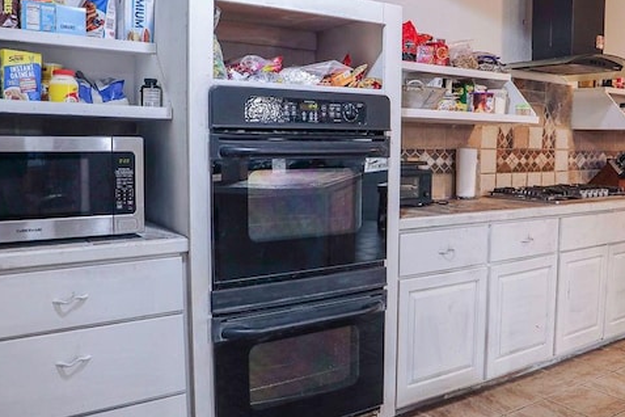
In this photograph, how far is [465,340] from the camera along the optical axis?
2382 millimetres

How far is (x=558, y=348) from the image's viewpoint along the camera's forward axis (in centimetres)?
273

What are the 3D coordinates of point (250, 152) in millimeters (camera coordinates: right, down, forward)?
(-192, -176, 1771)

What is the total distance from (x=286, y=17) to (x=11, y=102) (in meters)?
0.99

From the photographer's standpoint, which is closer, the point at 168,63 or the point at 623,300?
the point at 168,63

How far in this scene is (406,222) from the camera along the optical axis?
218cm

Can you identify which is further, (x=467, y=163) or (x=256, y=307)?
(x=467, y=163)

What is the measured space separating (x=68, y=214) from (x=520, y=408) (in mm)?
1937

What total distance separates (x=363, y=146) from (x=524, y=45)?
1.90m

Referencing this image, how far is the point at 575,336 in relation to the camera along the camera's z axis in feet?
9.18

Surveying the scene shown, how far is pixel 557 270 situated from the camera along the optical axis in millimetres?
2665

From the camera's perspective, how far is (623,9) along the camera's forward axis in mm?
3818

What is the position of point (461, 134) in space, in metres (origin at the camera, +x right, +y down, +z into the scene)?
(0.83, -0.41, 3.05)

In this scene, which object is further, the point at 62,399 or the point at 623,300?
the point at 623,300

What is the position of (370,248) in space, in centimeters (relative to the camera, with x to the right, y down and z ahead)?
(22, 15, 207)

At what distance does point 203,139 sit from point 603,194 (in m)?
2.32

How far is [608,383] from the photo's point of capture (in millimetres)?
2591

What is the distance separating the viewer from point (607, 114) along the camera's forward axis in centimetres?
342

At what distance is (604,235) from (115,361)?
2.42 m

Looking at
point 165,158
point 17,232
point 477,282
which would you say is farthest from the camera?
point 477,282

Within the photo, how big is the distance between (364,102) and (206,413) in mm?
1171

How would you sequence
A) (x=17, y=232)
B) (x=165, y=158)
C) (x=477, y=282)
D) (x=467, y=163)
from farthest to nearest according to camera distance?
(x=467, y=163)
(x=477, y=282)
(x=165, y=158)
(x=17, y=232)

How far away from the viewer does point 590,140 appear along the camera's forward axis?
372 centimetres
